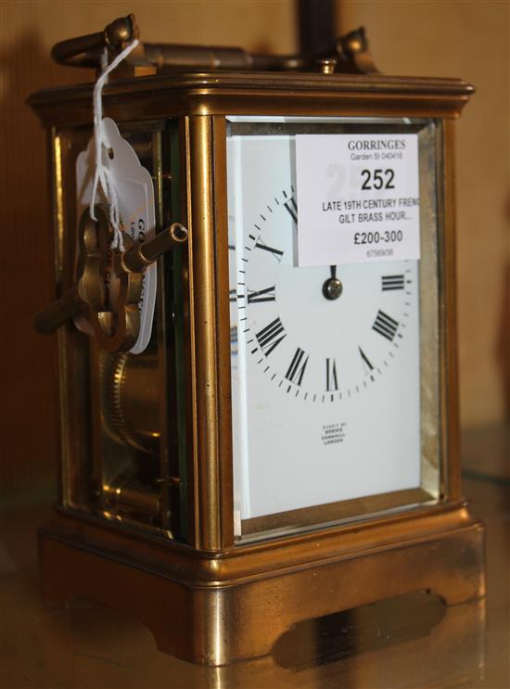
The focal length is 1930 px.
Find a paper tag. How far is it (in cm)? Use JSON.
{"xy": [127, 210], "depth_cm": 44.1}
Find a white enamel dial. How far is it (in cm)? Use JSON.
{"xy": [314, 354], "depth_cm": 44.6}
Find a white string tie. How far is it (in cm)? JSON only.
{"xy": [103, 148], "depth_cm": 44.8}
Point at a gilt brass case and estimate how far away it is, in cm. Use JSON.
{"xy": [183, 392], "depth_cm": 43.1}
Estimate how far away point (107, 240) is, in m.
0.447
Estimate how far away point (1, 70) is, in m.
0.551
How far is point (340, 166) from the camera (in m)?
0.443
